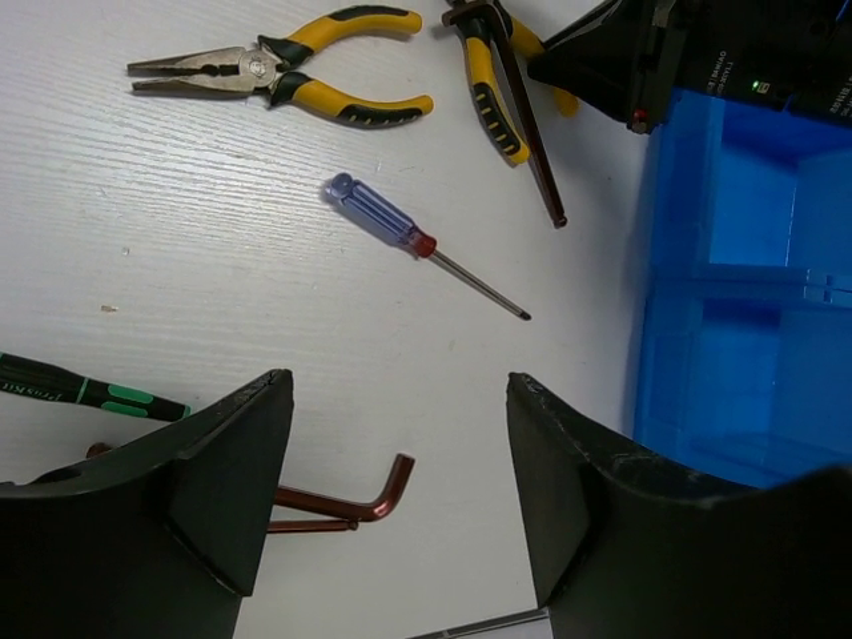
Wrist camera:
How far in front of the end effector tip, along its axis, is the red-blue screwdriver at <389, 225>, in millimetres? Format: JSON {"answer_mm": 160}
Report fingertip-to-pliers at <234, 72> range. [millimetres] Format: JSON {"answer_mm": 203}
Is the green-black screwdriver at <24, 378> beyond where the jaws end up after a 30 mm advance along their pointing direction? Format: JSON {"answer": true}
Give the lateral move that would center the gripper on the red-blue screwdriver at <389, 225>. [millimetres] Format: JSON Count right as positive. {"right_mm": -12}
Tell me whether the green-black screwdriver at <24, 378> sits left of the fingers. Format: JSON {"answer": true}
